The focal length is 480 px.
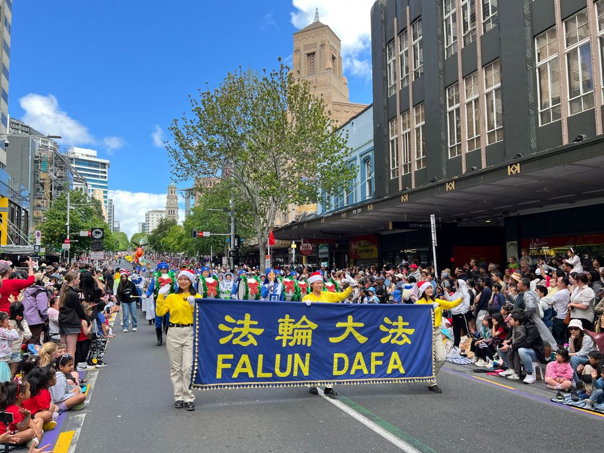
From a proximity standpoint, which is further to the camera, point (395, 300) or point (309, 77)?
point (309, 77)

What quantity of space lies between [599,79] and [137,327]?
16333 mm

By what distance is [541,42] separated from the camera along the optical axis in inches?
633

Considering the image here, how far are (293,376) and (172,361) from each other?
1.68m

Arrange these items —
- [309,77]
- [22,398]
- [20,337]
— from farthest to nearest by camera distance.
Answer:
[309,77]
[20,337]
[22,398]

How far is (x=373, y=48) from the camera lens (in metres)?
27.8

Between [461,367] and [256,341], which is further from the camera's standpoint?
[461,367]

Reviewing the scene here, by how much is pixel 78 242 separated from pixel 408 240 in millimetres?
37038

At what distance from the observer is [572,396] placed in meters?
7.15

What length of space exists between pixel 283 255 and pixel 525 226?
3402cm

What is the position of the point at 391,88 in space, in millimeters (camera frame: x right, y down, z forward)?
(4858, -7534, 26016)

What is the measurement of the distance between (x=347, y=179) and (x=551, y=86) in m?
14.2

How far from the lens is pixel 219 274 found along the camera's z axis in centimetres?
1614

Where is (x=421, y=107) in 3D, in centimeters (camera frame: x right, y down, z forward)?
(584, -578, 2331)

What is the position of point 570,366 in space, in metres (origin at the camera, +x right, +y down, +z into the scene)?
(4.36, 2.27, 7.75)

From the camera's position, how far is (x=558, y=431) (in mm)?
5699

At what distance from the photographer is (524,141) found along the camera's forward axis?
16.5 metres

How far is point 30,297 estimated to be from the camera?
8.81 meters

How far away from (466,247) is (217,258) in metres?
53.1

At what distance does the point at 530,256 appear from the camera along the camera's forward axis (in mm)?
18953

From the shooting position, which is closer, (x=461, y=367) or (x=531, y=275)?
(x=461, y=367)

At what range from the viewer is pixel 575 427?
586 cm

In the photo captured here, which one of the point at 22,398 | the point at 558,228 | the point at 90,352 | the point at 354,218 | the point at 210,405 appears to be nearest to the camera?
the point at 22,398
